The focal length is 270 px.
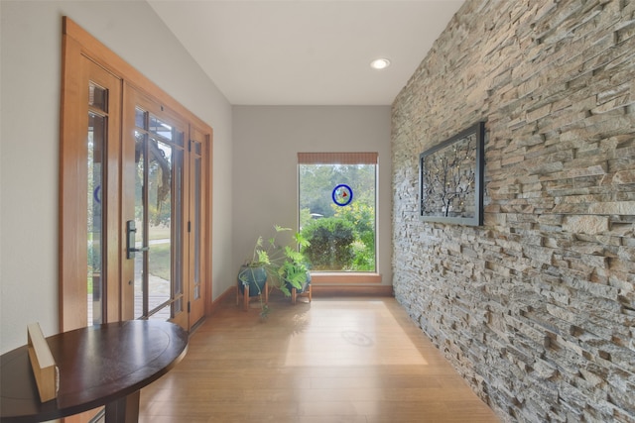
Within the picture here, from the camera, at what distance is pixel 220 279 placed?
136 inches

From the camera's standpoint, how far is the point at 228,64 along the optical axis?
2781mm

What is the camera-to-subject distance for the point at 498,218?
158cm

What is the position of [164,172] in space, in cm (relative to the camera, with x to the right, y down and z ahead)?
(-130, -33, 229)

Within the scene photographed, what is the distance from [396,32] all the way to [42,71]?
2.36 meters

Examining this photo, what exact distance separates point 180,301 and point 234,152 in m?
2.18

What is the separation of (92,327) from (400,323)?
2662mm

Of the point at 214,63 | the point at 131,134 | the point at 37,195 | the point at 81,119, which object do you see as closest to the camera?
the point at 37,195

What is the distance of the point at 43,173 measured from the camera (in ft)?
4.03

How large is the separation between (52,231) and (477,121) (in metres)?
2.49

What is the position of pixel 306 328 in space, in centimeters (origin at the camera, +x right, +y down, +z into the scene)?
(-12, 121, 279)

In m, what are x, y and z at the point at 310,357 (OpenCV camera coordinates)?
(-0.06, 1.22, 2.25)

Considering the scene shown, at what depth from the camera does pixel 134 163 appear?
6.17 feet

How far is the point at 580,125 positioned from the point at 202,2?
2381mm

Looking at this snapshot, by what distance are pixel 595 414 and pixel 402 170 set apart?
266cm

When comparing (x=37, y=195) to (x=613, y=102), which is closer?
(x=613, y=102)

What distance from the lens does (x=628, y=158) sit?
0.96 metres

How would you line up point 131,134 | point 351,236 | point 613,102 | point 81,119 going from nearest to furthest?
point 613,102 → point 81,119 → point 131,134 → point 351,236

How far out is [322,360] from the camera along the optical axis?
221cm

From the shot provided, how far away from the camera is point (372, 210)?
394 centimetres

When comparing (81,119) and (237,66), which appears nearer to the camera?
(81,119)

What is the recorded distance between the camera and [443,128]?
2309 millimetres

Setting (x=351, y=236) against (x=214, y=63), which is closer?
(x=214, y=63)
